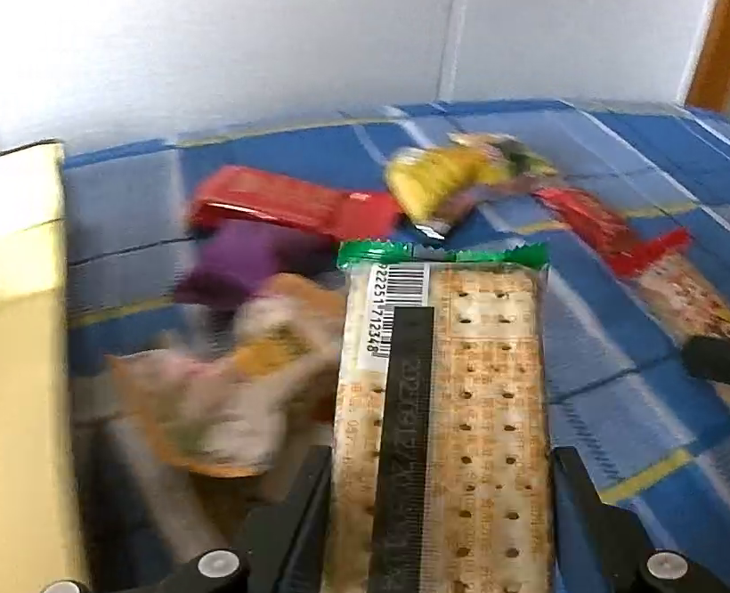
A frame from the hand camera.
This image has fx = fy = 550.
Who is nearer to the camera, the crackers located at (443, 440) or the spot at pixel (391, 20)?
It looks like the crackers located at (443, 440) is nearer.
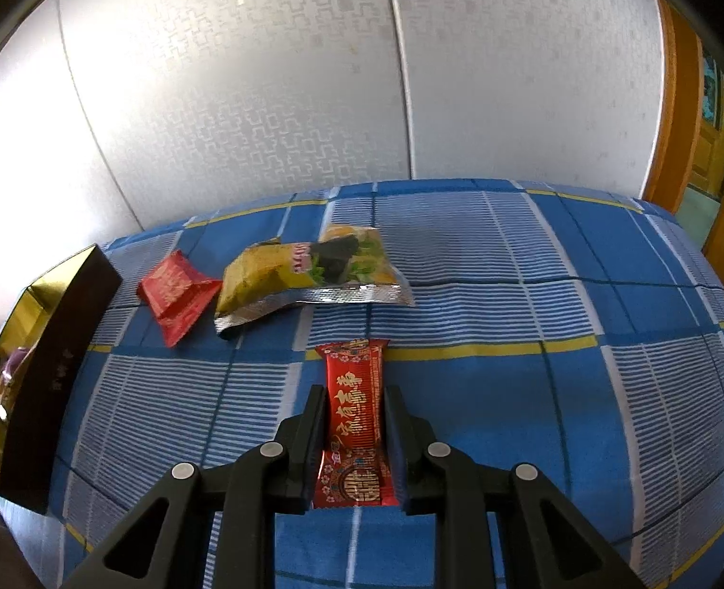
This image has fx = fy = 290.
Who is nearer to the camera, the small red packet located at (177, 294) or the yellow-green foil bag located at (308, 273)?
It looks like the yellow-green foil bag is nearer.
